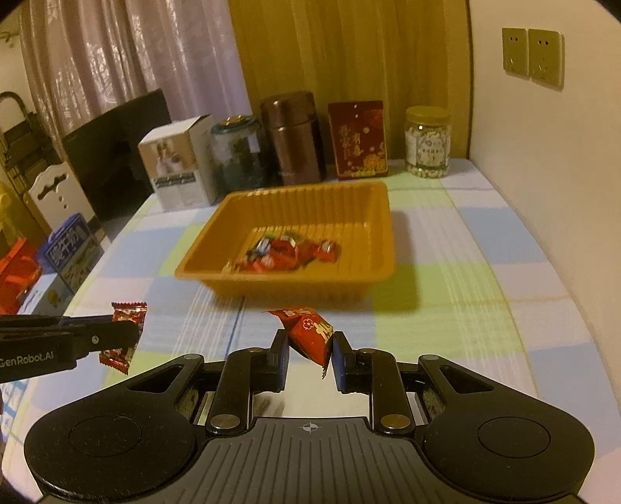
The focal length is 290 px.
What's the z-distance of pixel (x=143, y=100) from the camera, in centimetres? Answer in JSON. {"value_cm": 71.2}
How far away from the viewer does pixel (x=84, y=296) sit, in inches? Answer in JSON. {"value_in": 17.1}
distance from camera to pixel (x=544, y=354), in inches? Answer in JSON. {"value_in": 9.4}
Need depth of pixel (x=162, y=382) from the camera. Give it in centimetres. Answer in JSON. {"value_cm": 7.5}
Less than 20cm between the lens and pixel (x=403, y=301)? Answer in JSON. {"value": false}
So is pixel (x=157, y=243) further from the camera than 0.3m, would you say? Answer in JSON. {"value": true}
